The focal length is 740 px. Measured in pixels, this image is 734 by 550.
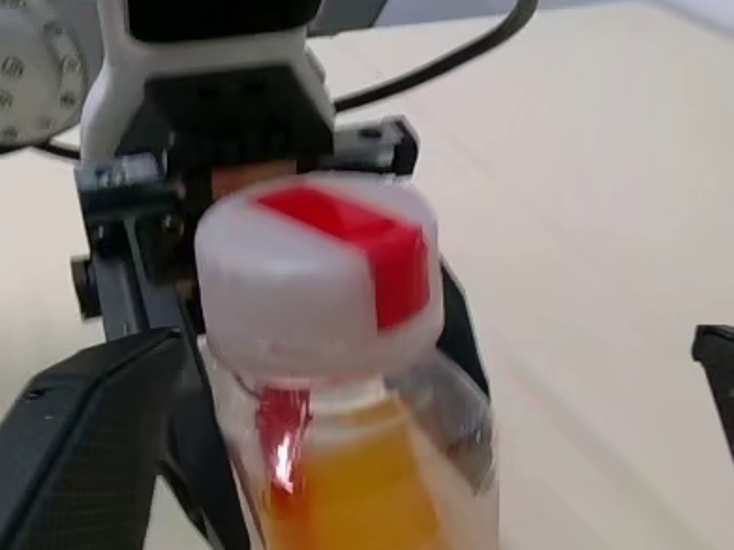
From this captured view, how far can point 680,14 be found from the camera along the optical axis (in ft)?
2.572

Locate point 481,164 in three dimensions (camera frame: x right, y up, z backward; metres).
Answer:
(0.075, 0.073, -0.492)

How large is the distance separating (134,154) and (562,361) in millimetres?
230

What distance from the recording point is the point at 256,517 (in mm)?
118

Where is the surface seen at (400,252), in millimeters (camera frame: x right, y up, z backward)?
(4, 3, -100)

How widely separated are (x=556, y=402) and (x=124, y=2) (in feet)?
0.789

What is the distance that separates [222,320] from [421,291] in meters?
0.028

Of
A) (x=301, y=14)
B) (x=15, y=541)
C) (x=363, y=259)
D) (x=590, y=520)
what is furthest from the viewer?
(x=590, y=520)

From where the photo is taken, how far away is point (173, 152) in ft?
0.509

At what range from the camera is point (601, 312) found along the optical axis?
36.6 cm

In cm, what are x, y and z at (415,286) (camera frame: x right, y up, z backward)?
(0.7, -0.2, -10.3)

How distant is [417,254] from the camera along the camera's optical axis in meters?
0.103

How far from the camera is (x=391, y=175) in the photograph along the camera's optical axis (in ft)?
0.585

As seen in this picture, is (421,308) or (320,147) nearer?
(421,308)

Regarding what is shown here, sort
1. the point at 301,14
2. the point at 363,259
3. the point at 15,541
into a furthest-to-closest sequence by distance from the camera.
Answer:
the point at 301,14 > the point at 363,259 > the point at 15,541

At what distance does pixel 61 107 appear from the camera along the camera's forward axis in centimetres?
22.5

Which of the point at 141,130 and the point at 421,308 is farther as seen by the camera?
the point at 141,130

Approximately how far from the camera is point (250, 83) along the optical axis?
163 millimetres

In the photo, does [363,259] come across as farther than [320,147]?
No

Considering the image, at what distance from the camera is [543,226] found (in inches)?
16.99

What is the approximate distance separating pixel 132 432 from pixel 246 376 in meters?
0.027

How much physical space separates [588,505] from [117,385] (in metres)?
0.232

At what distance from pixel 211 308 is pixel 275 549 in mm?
41
